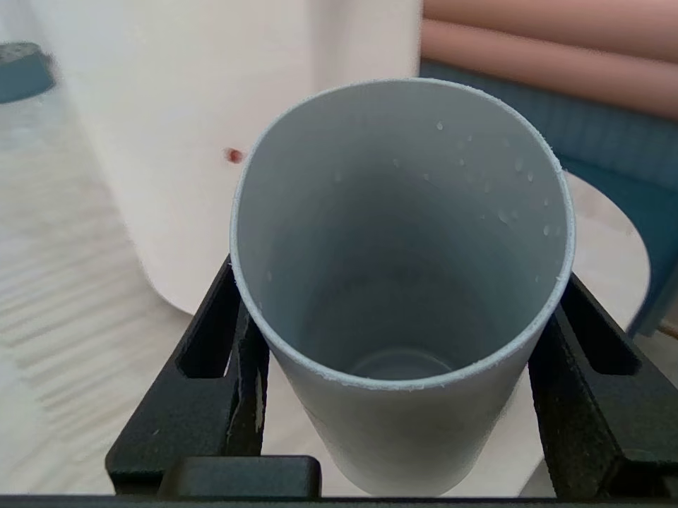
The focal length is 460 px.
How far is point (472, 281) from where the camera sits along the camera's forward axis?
0.438 ft

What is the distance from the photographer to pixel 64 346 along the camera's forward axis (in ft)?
1.06

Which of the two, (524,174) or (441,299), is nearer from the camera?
(524,174)

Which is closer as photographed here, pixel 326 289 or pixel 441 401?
pixel 441 401

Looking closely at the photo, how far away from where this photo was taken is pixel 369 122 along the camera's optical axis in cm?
11.3

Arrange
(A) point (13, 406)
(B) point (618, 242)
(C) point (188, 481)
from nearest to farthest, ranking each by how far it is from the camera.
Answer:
1. (C) point (188, 481)
2. (A) point (13, 406)
3. (B) point (618, 242)

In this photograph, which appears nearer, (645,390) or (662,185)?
(645,390)

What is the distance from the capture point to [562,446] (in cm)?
8.4

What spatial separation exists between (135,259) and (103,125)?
0.18 m

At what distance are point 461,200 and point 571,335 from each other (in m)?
0.05

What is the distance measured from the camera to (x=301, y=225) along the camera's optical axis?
0.389 feet

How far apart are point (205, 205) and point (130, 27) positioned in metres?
0.09

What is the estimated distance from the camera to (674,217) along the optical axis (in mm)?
927

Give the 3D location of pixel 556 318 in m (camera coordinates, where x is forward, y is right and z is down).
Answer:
(0.090, 0.043, 0.013)

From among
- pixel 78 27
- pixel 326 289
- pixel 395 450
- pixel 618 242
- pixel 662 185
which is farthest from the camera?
pixel 662 185

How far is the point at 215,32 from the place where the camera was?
0.622ft

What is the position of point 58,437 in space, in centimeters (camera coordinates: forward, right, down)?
(26.9, -16.3, 10.6)

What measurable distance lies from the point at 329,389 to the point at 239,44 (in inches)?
6.51

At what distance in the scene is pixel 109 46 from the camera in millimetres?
199

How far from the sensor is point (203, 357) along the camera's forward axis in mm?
92

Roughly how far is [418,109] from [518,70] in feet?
3.68

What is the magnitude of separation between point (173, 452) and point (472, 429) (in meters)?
0.06

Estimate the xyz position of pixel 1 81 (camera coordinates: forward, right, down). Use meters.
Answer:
(0.661, -0.477, -0.244)
